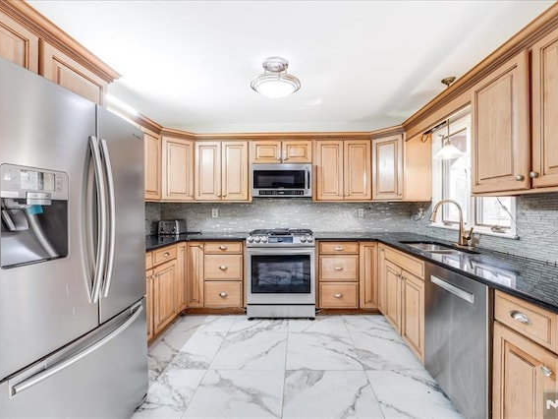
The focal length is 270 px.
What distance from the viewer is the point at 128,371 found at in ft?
5.21

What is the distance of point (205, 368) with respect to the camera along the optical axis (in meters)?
2.14

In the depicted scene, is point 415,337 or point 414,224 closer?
point 415,337

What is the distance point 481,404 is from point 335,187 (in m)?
2.47

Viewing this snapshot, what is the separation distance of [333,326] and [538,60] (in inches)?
103

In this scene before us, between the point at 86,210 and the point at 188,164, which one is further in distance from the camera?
the point at 188,164

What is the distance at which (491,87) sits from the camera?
163 cm

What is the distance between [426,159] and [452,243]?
110cm

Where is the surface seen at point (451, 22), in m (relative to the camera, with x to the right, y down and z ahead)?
(1.07, -1.16, 1.63)

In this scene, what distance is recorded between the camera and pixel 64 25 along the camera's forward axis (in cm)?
177

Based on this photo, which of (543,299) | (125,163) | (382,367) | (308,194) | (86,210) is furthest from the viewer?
(308,194)

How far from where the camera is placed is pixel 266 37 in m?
1.84

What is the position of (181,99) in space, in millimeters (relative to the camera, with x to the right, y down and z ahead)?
(-1022, -1155, 2911)

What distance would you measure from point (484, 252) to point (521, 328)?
1156 millimetres

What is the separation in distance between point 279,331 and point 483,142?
238 cm

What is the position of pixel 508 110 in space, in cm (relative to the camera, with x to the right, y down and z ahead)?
(132, -57, 149)

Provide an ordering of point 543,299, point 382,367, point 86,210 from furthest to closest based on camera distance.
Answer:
point 382,367 > point 86,210 > point 543,299

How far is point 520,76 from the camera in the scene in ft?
4.57

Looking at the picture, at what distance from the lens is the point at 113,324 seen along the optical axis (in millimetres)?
1497

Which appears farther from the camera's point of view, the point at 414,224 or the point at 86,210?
the point at 414,224

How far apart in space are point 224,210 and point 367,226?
1990 millimetres

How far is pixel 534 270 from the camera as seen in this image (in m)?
1.44

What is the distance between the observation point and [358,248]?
3116 mm
